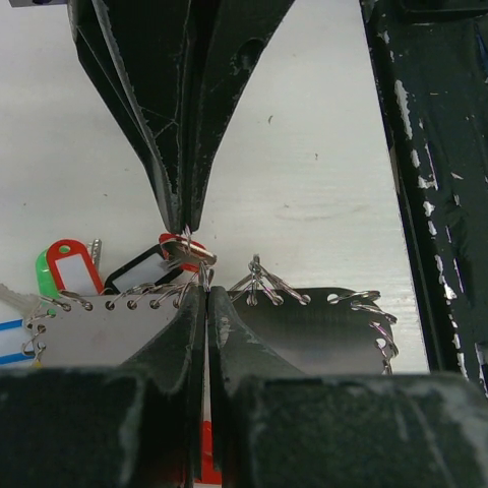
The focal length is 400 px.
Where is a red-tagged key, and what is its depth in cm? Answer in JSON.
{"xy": [72, 269], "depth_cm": 21.3}
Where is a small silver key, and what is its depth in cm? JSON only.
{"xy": [25, 304], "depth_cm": 21.4}
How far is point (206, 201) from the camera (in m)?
0.23
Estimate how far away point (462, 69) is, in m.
0.26
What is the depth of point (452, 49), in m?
0.27
